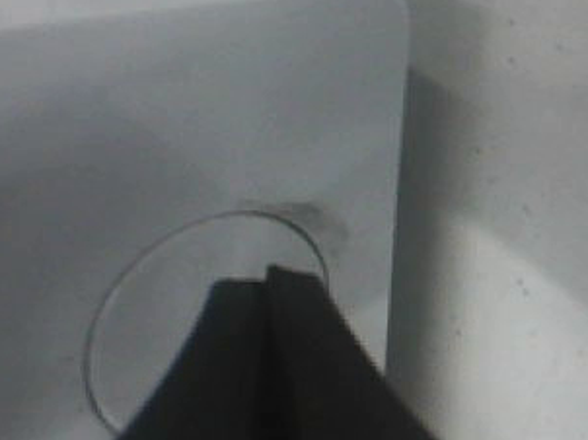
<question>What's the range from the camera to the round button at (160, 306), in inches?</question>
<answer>About 5.1 in</answer>
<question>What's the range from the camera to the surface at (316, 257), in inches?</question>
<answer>About 5.5 in</answer>
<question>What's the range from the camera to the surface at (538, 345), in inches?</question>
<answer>About 5.8 in</answer>
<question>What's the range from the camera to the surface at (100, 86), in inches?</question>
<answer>About 4.5 in</answer>
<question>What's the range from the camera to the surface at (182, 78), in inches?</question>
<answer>About 4.7 in</answer>
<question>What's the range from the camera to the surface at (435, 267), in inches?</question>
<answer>About 6.6 in</answer>
